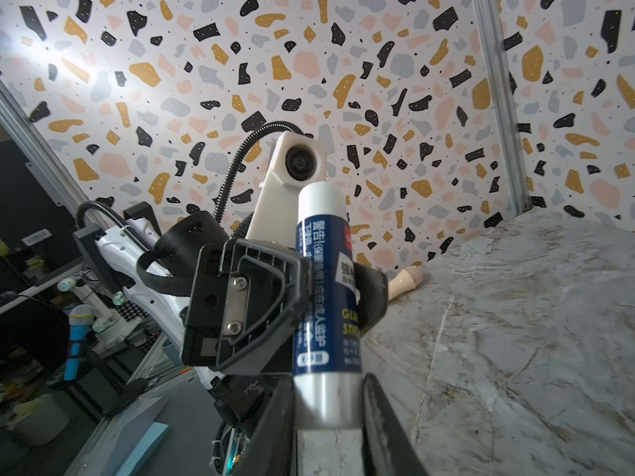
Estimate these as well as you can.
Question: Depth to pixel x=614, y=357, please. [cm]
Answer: 33.8 cm

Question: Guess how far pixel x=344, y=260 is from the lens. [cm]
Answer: 10.4 cm

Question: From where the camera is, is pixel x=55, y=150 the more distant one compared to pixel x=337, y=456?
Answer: Yes

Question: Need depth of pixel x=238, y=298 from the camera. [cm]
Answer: 14.6 cm

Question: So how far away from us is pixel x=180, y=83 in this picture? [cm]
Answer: 62.7 cm

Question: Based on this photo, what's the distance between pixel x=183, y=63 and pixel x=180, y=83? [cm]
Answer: 4.1 cm

